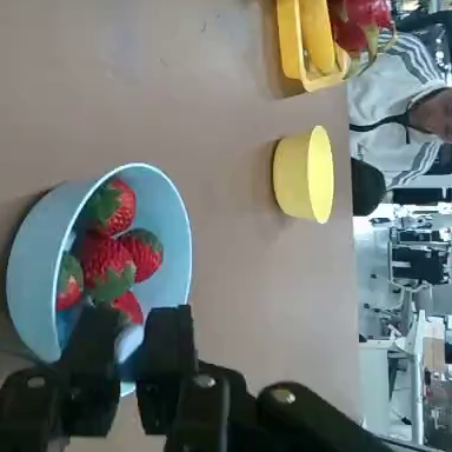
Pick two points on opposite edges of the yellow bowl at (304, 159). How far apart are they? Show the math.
True size ≈ 9.7 cm
Edge pixels: (303, 134), (303, 218)
Size in pixels = 218 - 134 = 84 px
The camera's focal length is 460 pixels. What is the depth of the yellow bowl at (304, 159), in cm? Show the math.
Depth = focal length × true size / size in pixels = 460 × 9.7 / 84 = 53.1 cm
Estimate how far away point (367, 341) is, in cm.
253.3
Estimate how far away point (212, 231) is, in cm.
41.3
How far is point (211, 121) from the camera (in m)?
0.414
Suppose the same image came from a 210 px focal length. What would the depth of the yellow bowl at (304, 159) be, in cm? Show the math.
Depth = focal length × true size / size in pixels = 210 × 9.7 / 84 = 24.2 cm
